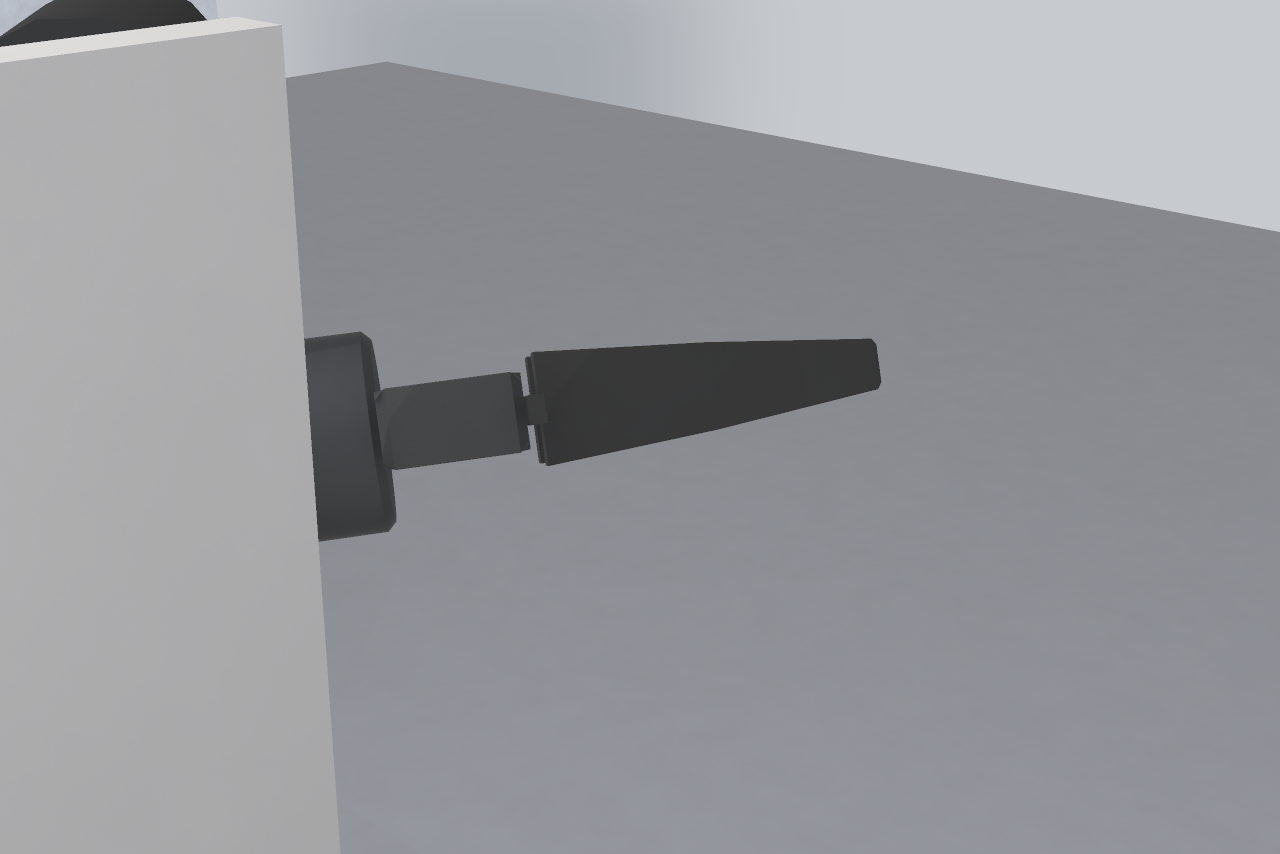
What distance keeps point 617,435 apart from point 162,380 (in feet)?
0.532

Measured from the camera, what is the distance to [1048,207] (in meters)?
4.858

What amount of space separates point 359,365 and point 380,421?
2.9 centimetres

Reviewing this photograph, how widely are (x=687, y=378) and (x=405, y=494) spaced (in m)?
2.465

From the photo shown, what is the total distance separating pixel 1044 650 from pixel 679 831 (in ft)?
2.320

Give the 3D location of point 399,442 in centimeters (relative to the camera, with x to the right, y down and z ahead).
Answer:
(-7.4, 0.5, 52.0)

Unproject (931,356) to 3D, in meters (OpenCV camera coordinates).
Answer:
(0.631, -0.153, 3.672)

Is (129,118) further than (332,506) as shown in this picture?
No

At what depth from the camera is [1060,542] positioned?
282.3cm

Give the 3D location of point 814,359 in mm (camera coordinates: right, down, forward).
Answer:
(58, -23, 568)

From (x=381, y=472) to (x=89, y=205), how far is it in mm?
152

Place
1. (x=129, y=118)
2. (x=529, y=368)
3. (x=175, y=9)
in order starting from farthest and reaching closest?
(x=529, y=368) → (x=175, y=9) → (x=129, y=118)

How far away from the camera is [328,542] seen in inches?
110.31

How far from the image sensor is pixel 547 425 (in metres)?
0.549

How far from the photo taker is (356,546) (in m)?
2.789

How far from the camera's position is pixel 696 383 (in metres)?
0.559

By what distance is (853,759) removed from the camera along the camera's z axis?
87.27 inches

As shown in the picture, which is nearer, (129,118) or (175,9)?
(129,118)

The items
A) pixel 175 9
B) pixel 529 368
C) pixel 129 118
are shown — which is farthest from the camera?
pixel 529 368

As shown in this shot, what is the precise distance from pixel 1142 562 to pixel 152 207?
2527 millimetres

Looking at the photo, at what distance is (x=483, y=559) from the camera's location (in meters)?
2.748

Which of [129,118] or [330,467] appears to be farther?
[330,467]

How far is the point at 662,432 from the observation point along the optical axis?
1.826 ft
